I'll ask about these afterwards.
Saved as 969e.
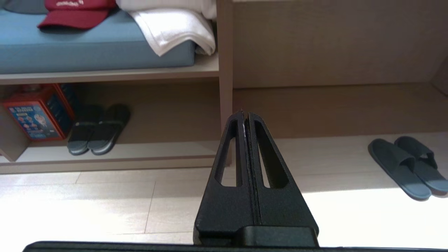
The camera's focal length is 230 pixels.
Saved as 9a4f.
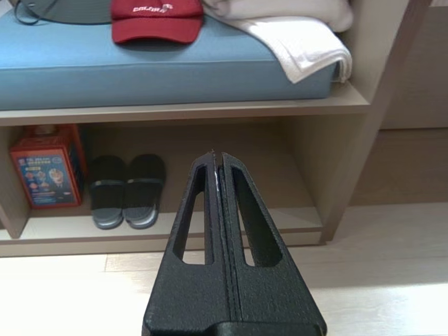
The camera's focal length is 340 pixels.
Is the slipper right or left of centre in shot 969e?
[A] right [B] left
A
